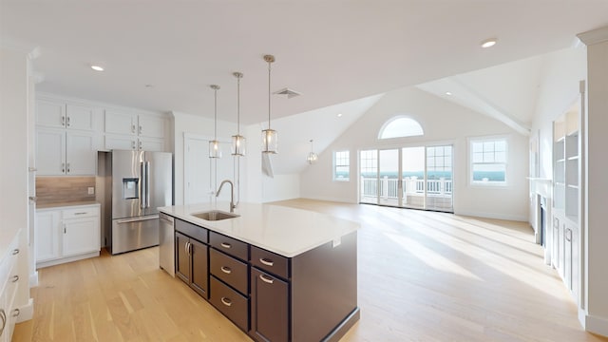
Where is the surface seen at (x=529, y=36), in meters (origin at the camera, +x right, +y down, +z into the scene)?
(1.91, -1.14, 1.96)

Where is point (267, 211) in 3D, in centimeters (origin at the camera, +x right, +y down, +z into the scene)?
(-44, 49, 278)

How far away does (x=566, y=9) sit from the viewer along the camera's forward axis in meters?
1.62

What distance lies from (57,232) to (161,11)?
357cm

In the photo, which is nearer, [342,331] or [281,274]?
[281,274]

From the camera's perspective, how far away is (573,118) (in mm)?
2643

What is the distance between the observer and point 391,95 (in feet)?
25.4

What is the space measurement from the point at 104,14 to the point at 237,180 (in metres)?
3.89

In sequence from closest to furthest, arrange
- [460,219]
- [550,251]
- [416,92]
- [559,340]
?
[559,340]
[550,251]
[460,219]
[416,92]

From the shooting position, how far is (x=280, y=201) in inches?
366

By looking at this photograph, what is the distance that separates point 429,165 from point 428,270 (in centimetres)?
491

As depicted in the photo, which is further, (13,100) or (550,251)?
(550,251)

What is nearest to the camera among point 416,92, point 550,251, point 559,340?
point 559,340

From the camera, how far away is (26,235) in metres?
2.14

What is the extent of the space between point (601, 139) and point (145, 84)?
4.70m

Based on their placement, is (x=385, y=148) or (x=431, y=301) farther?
(x=385, y=148)

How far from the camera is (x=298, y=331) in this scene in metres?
1.52

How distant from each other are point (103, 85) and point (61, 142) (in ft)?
4.11

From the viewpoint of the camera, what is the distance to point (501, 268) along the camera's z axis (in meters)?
3.05

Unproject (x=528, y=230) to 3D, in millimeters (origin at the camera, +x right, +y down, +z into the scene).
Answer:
(4630, 1224, 4758)

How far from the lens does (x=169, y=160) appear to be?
421cm

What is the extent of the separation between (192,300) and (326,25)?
2.88 m

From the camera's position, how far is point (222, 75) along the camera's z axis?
110 inches
